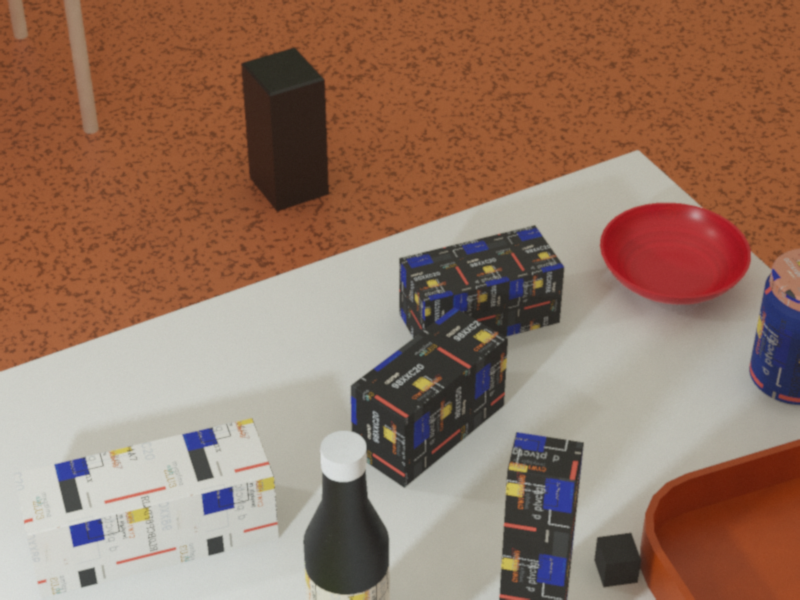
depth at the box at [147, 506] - 1.3 m.
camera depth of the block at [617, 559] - 1.3 m.
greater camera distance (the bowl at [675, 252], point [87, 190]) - Point [87, 190].
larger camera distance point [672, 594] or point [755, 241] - Point [755, 241].
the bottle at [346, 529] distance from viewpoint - 1.1 m.
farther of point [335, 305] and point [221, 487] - Point [335, 305].
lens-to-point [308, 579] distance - 1.2 m.
